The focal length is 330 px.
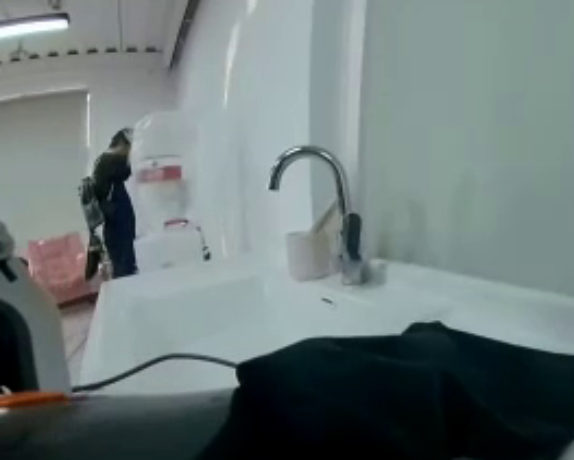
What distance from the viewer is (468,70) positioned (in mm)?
578

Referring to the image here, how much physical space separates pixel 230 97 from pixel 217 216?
0.616 m

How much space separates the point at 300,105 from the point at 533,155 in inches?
24.41

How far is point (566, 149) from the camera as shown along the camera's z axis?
0.397 metres

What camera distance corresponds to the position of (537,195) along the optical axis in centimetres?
44.7

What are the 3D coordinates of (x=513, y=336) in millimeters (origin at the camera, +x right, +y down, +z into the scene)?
(273, 130, 325)

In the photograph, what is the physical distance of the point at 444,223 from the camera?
649 millimetres

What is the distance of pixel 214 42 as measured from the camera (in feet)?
6.641

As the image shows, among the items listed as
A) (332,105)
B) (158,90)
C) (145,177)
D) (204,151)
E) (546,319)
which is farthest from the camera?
(158,90)

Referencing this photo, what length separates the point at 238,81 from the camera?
4.885 ft

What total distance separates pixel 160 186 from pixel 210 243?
15.91 inches

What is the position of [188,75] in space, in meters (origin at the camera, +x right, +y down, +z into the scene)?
(-0.898, -1.313, 3.000)

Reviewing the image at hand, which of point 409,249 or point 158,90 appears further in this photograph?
point 158,90

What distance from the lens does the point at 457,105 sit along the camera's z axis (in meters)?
0.607

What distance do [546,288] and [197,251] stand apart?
139.0 cm

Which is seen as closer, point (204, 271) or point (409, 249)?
point (409, 249)

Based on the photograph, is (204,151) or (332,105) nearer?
(332,105)

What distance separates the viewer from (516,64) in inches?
18.81

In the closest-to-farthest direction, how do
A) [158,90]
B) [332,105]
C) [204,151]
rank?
1. [332,105]
2. [204,151]
3. [158,90]

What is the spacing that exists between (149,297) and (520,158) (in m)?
0.798

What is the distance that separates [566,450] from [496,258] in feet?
1.568

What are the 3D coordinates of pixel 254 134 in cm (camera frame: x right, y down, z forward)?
(-12.9, -35.0, 129.8)

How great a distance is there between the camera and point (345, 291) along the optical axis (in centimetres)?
59.2
